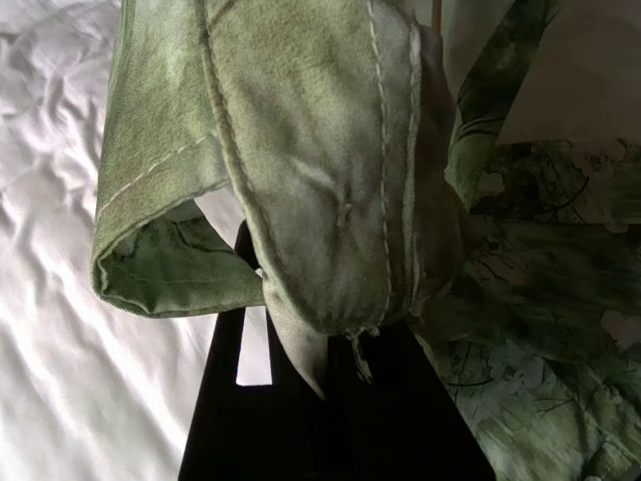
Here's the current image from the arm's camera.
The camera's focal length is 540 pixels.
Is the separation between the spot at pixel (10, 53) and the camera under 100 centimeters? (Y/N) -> Y.
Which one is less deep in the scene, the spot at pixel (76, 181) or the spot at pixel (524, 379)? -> The spot at pixel (524, 379).
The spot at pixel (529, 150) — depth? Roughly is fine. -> 50 centimeters.
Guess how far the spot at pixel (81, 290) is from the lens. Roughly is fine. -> 46 centimeters.
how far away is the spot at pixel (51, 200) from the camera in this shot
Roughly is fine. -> 49 centimeters.
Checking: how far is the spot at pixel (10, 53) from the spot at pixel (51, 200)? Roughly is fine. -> 20 centimeters.
